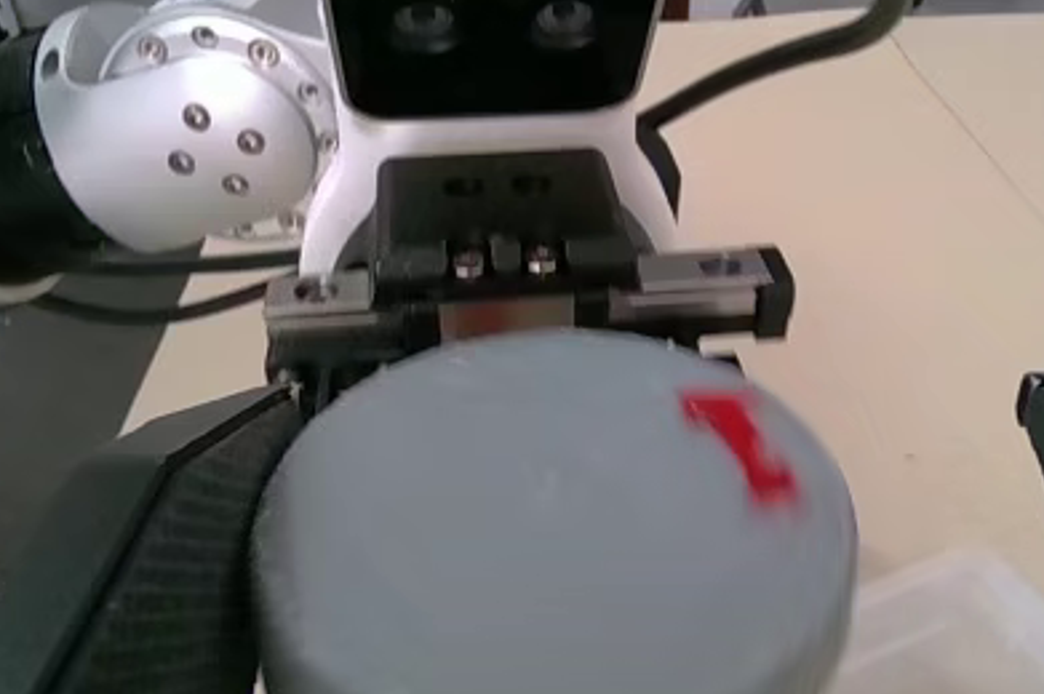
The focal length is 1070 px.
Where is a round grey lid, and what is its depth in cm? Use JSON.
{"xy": [554, 572], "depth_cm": 7.8}
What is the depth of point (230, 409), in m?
0.08
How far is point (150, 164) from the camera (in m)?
0.23
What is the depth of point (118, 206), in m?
0.24
